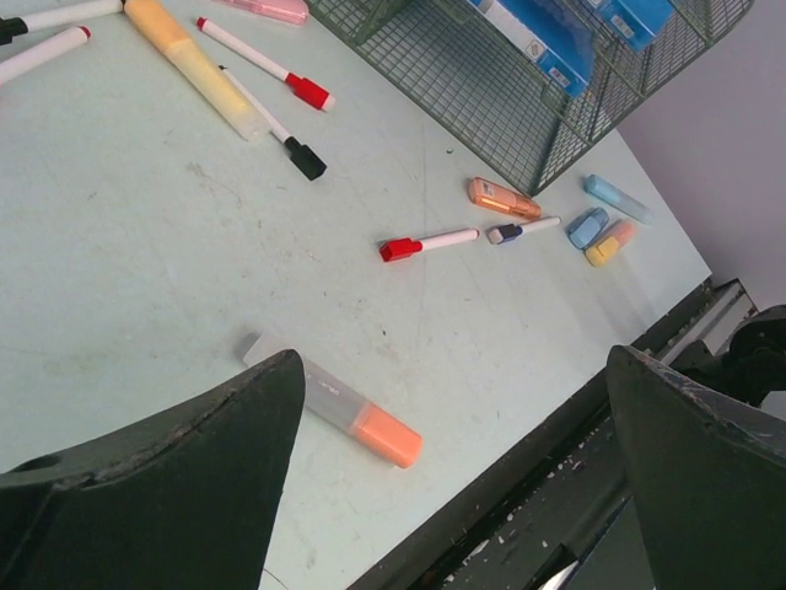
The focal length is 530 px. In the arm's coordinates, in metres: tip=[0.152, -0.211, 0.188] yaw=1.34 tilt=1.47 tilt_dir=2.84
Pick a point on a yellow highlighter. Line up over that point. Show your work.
Yellow highlighter: pixel (178, 39)
Spot straight below the gripper: (254, 486)
Error right in the image ≈ -0.115 m
Error up in the image ≈ 0.275 m
Image right, in the arm's axes = (cos(yaw), sin(yaw)) = (cos(1.34), sin(1.34)) = (0.229, 0.973)
Image up, in the arm's axes = (-sin(yaw), cos(yaw)) = (-0.973, 0.229)
Move = error right · image right + error up · image up = -0.115 · (0.229, 0.973) + 0.275 · (-0.973, 0.229) = (-0.294, -0.049) m
Goal = tip + move = (0.152, -0.211) + (-0.294, -0.049) = (-0.142, -0.260) m
Distance to move = √((-0.294)² + (-0.049)²) = 0.298 m
Lined up before moving (within 0.02 m)? 0.298 ≥ 0.02, so no
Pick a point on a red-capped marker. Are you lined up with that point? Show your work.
Red-capped marker: pixel (403, 248)
Spot straight below the gripper: (254, 486)
Error right in the image ≈ 0.070 m
Error up in the image ≈ 0.180 m
Image right, in the arm's axes = (cos(yaw), sin(yaw)) = (cos(1.34), sin(1.34)) = (0.229, 0.973)
Image up, in the arm's axes = (-sin(yaw), cos(yaw)) = (-0.973, 0.229)
Move = error right · image right + error up · image up = 0.070 · (0.229, 0.973) + 0.180 · (-0.973, 0.229) = (-0.159, 0.109) m
Goal = tip + move = (0.152, -0.211) + (-0.159, 0.109) = (-0.007, -0.102) m
Distance to move = √((-0.159)² + 0.109²) = 0.193 m
Lined up (within 0.02 m)? 0.193 ≥ 0.02, so no
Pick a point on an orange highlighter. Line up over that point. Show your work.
Orange highlighter: pixel (493, 197)
Spot straight below the gripper: (254, 486)
Error right in the image ≈ 0.158 m
Error up in the image ≈ 0.279 m
Image right, in the arm's axes = (cos(yaw), sin(yaw)) = (cos(1.34), sin(1.34)) = (0.229, 0.973)
Image up, in the arm's axes = (-sin(yaw), cos(yaw)) = (-0.973, 0.229)
Move = error right · image right + error up · image up = 0.158 · (0.229, 0.973) + 0.279 · (-0.973, 0.229) = (-0.235, 0.218) m
Goal = tip + move = (0.152, -0.211) + (-0.235, 0.218) = (-0.083, 0.007) m
Distance to move = √((-0.235)² + 0.218²) = 0.321 m
Lined up before moving (within 0.02 m)? 0.321 ≥ 0.02, so no
